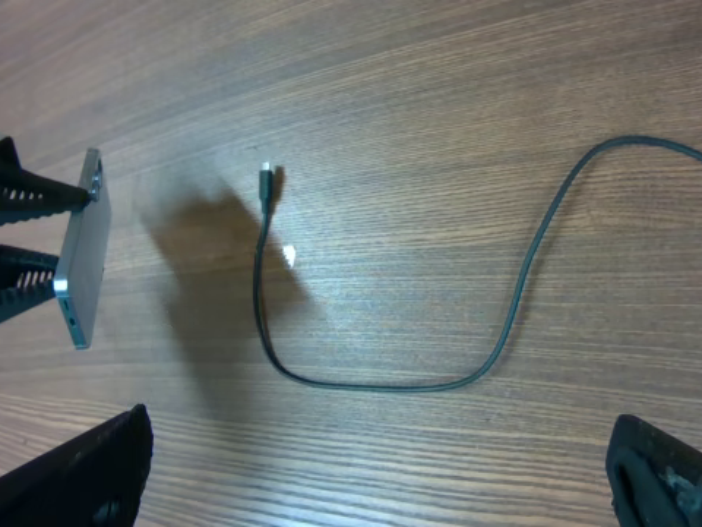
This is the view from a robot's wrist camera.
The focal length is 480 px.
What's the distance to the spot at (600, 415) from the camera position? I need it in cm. 26.0 centimeters
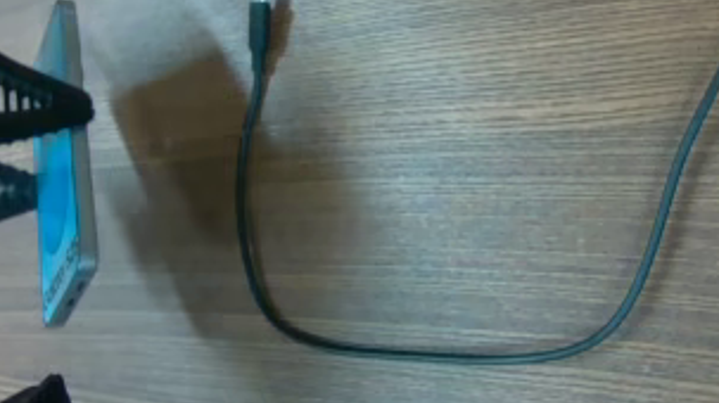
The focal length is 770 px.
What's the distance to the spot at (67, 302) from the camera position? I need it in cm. 34.5 centimeters
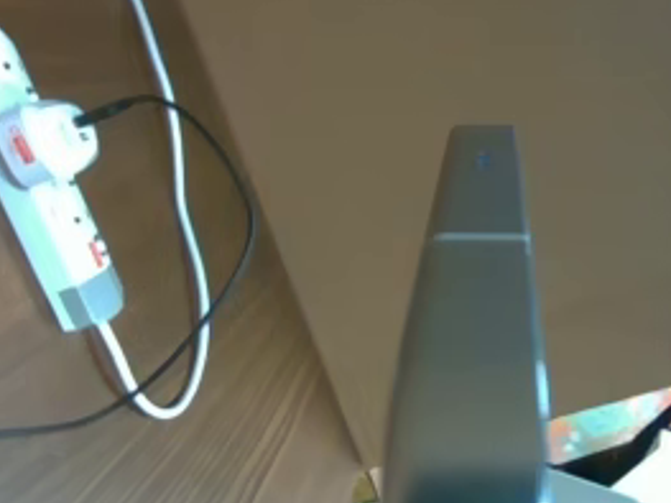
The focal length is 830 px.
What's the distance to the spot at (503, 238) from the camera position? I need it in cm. 8.4 centimeters
